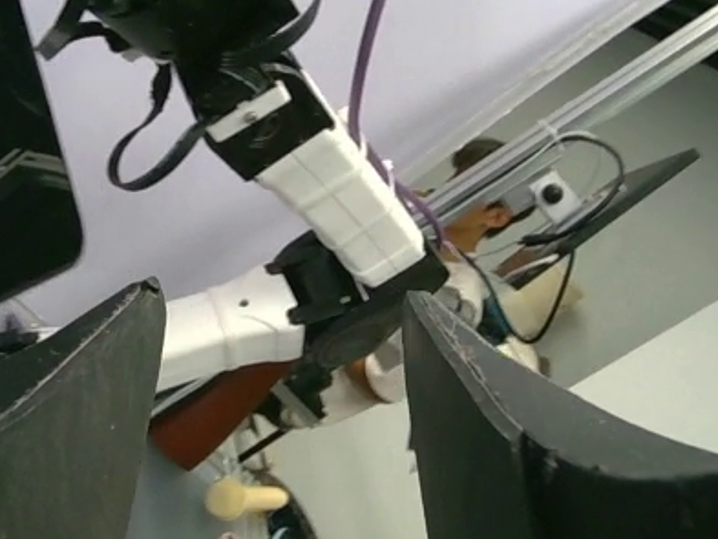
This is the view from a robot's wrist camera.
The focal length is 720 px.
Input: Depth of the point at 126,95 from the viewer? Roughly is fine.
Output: around 0.7 m
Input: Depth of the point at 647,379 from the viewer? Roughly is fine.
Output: around 2.6 m
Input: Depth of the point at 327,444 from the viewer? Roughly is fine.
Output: around 3.0 m
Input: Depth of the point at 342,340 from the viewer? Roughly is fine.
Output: around 0.5 m
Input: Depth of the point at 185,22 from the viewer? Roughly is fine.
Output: around 0.3 m
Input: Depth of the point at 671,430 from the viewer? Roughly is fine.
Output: around 2.4 m
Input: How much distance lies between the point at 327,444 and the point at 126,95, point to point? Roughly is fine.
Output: around 2.4 m
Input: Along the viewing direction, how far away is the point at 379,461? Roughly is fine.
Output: around 2.8 m
